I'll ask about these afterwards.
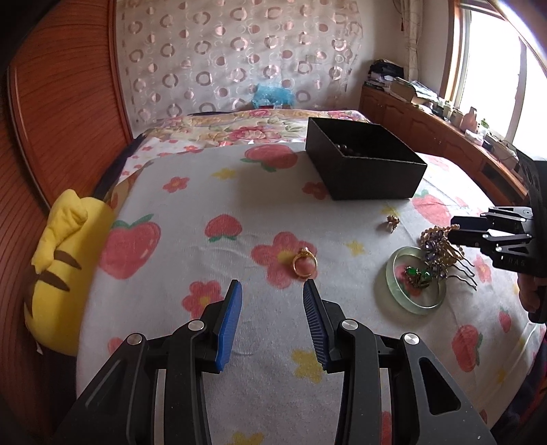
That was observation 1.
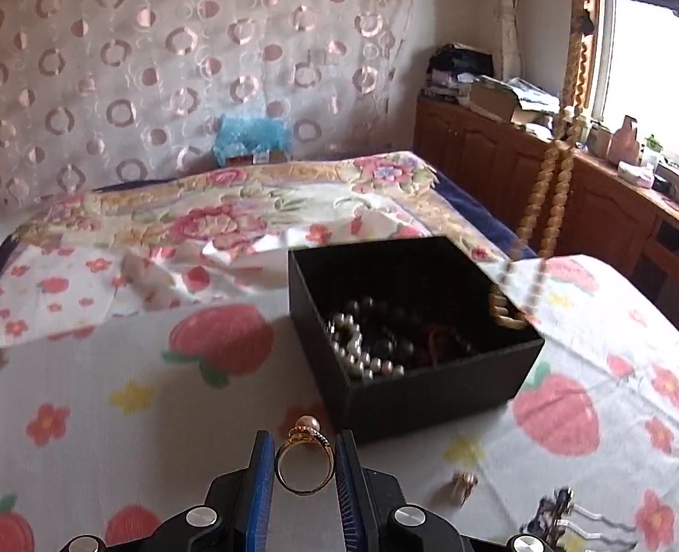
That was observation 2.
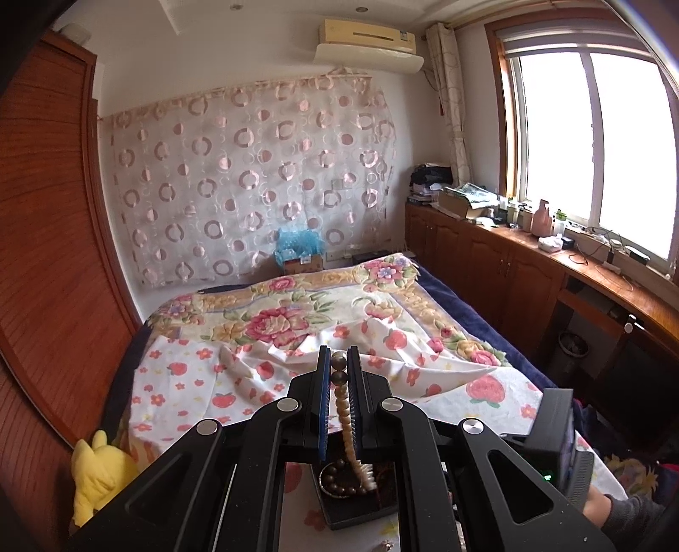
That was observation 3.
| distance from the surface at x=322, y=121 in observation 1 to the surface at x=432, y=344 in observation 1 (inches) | 11.9 |
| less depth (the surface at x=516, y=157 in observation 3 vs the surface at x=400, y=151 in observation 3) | surface at x=516, y=157 in observation 3 |
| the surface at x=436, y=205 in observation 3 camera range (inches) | 73.3 |
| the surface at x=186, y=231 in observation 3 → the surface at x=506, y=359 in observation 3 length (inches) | 82.9 |
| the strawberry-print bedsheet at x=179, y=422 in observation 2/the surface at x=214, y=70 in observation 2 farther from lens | surface at x=214, y=70 in observation 2 |
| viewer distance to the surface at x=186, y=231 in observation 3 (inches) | 67.1 |
